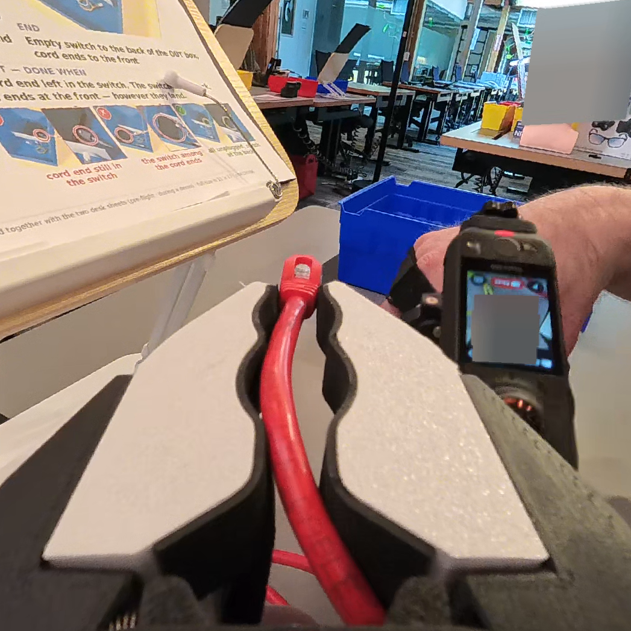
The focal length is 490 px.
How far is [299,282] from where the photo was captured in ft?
0.448

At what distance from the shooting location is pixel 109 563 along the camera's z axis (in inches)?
2.38

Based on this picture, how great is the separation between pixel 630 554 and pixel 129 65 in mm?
309

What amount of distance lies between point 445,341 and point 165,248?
0.134 metres

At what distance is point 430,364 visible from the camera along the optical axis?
0.318 feet

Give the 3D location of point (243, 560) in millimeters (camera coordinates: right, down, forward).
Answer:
(-11, 38, 74)

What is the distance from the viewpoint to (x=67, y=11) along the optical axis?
0.255 metres

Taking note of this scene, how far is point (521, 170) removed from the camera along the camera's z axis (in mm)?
1763

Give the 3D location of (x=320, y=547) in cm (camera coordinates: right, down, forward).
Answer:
(0.1, 3.7, 7.7)

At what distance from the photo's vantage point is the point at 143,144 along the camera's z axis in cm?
25.3

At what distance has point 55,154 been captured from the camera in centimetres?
21.1

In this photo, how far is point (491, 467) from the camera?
0.075 meters

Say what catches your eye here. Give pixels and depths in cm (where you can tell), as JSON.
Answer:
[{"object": "blue bin", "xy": [396, 234], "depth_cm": 56.8}, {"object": "red ethernet cord", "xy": [286, 440]}]
